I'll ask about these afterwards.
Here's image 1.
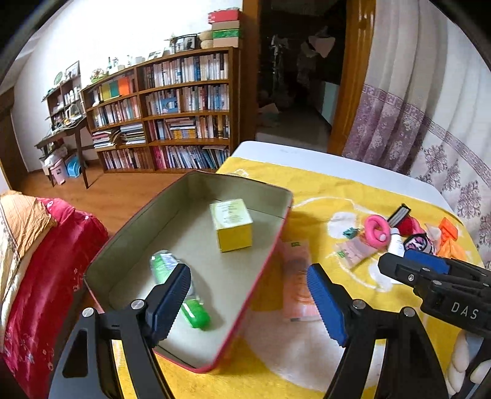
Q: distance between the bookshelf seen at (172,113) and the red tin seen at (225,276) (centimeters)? Around 154.2 centimeters.
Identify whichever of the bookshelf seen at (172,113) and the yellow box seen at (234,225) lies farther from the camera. The bookshelf.
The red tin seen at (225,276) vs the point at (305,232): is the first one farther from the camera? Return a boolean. False
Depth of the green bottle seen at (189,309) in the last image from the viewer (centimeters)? Around 16.4 centimeters.
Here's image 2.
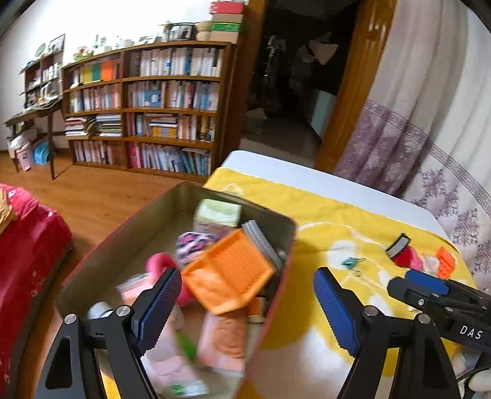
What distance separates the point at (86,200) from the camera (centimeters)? Around 122.2 centimeters.
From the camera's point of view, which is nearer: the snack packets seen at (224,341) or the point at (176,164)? The snack packets seen at (224,341).
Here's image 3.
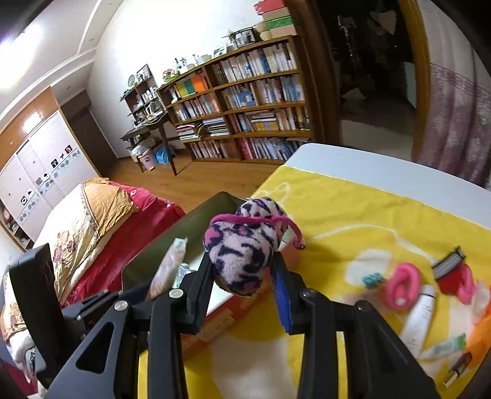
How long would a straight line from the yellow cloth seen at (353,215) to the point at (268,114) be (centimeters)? Around 138.5 centimeters.
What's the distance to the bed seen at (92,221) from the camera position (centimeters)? Around 95.7 centimeters.
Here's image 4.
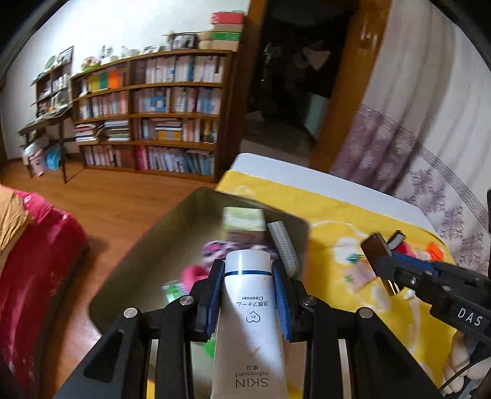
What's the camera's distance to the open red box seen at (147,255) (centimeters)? Around 20.3 centimeters.
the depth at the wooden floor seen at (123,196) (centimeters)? Around 128.9 centimeters.
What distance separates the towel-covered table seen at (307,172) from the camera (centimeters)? Around 54.3 centimeters.
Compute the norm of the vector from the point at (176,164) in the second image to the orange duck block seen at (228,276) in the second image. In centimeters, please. Around 160.1 centimeters.
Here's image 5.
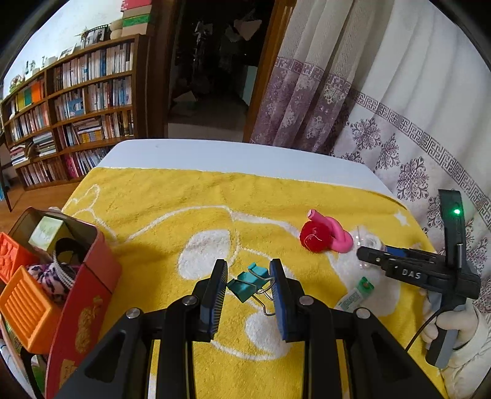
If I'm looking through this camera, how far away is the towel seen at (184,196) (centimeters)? Around 26.9 centimeters.
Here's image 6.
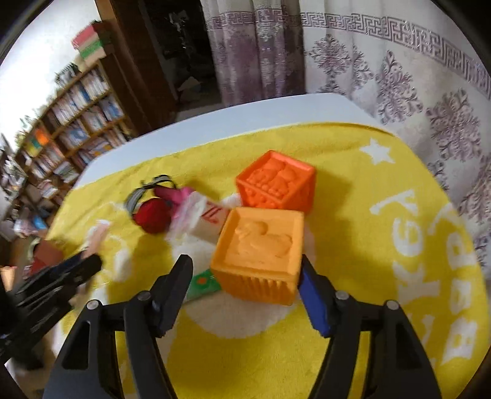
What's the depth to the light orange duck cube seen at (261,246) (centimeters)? Around 11.7 centimeters.
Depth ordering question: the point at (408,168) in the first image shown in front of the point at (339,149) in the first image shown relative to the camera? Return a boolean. True
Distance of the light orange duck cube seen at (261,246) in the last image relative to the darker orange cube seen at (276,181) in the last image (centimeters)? Around 6.1 centimeters.
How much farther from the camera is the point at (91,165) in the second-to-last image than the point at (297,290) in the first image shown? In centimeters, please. 93.4 centimeters.
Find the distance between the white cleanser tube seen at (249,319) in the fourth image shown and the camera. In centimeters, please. Around 8.6 centimeters.
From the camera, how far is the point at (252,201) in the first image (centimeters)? Around 30.1 centimeters.
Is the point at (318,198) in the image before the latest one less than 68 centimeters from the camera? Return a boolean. True
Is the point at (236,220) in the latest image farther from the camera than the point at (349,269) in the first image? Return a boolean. False
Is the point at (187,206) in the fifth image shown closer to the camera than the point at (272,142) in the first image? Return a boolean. True
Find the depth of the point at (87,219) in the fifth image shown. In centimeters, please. Around 19.8 centimeters.
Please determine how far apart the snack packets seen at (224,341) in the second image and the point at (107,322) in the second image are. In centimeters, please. Around 12.5 centimeters.
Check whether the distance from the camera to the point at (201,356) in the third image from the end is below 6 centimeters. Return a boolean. False
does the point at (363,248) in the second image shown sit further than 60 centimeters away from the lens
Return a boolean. False
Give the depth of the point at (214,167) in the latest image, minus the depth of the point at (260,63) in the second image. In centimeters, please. -291.0 centimeters.
